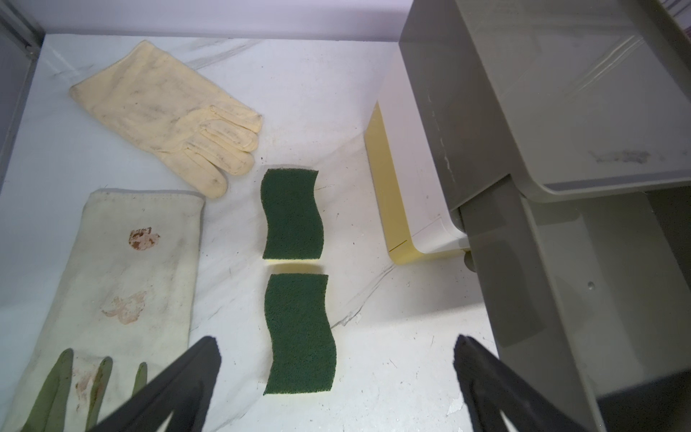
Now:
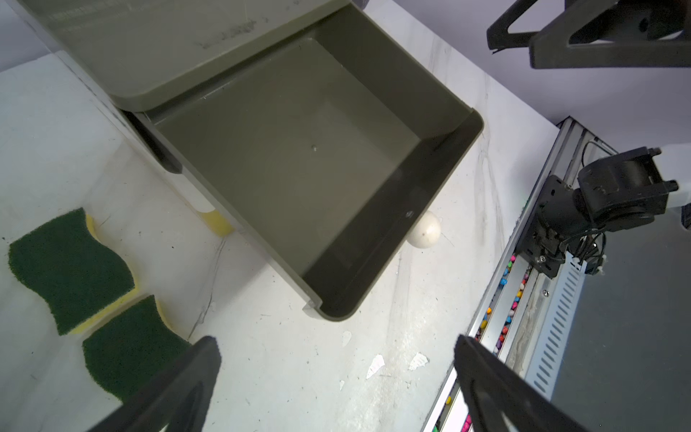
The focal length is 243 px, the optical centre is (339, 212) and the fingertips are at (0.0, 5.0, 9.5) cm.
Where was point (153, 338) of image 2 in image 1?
[313, 314]
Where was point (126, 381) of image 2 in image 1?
[283, 331]
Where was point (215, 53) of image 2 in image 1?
[606, 172]
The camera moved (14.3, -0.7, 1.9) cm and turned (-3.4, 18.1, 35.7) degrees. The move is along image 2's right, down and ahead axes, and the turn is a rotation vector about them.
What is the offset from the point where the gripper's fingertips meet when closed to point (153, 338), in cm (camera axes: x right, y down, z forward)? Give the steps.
Match in image 1: (313, 314)
Lens distortion: small
Without the rotation = (313, 314) rotated by (3.4, -18.1, -35.7) degrees = (301, 321)
Parallax in x = 301 - 153 = 148 px
Pixels from centre = 301 - 339 = -38 px
Depth = (focal length · move right - pixels from centre · move ahead) / parallax = (243 · 14.3 - (-38) · 1.9) / 148 = (3474.9 - (-72.2)) / 148 = 3547.1 / 148 = 24.0 cm
Right of the camera ≈ -18.5 cm
Down from the camera ≈ 11.7 cm
From the fingertips = (right, down, depth) - fingertips = (-18.5, 11.7, 24.0) - (0.0, 5.0, 9.5) = (-18.5, 6.7, 14.5) cm
Between the fingers? no
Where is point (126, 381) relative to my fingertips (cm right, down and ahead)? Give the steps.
Match in image 1: (283, 331)
Lens distortion: small
Without the rotation = (283, 331) rotated by (3.4, -18.1, -35.7) degrees = (286, 357)
Parallax in x = 286 - 126 = 160 px
Pixels from centre = 286 - 339 = -53 px
Depth = (focal length · move right - pixels from centre · move ahead) / parallax = (243 · 14.3 - (-53) · 1.9) / 160 = (3474.9 - (-100.7)) / 160 = 3575.6 / 160 = 22.3 cm
Right of the camera ≈ -19.6 cm
Down from the camera ≈ 14.5 cm
From the fingertips = (right, down, depth) - fingertips = (-19.6, 14.5, 22.3) - (0.0, 5.0, 9.5) = (-19.6, 9.5, 12.8) cm
Between the fingers? no
